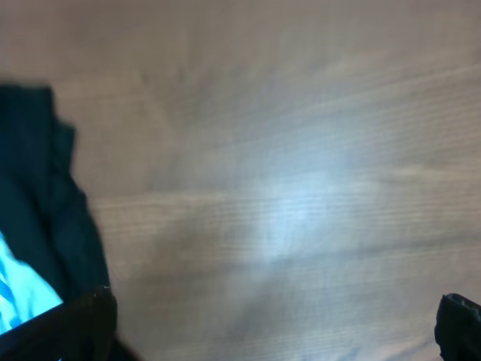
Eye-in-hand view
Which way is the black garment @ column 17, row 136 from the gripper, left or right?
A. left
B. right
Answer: A. left
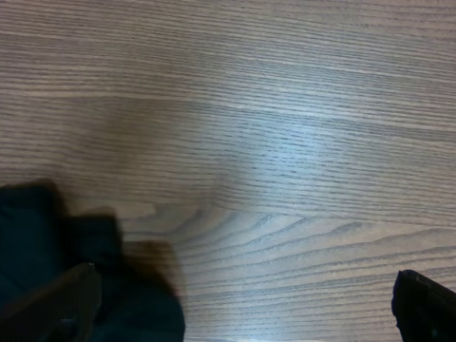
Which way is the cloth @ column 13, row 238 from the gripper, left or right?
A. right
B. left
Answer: B. left
